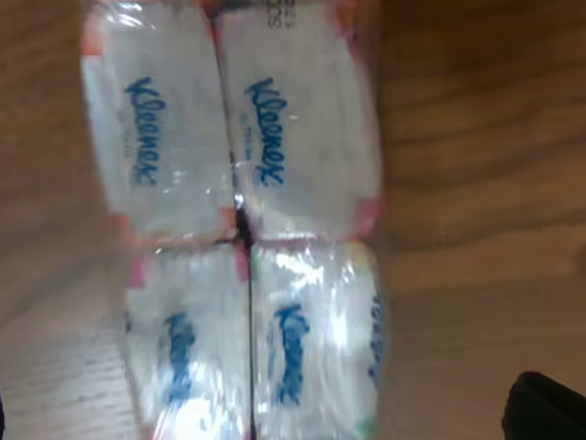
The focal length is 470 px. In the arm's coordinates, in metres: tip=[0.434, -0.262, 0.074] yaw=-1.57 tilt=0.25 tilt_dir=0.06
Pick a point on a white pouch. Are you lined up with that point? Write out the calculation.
White pouch: pixel (298, 92)
Going straight down, the gripper lands at: (260, 375)
Error right in the picture ~ 0.007 m
Error up in the picture ~ 0.065 m
Picture right, in the arm's axes = (cos(yaw), sin(yaw)) = (cos(-1.57), sin(-1.57)) = (0.001, -1.000)
Picture up, in the arm's axes = (-sin(yaw), cos(yaw)) = (1.000, 0.001)
Move = error right * picture right + error up * picture up = 0.007 * (0.001, -1.000) + 0.065 * (1.000, 0.001) = (0.065, -0.007) m
Target = tip + move = (0.434, -0.262) + (0.065, -0.007) = (0.499, -0.269) m
Length of the move = sqrt(0.065**2 + (-0.007)**2) = 0.065 m
Lined up (within 0.02 m)? 0.065 >= 0.02, so no
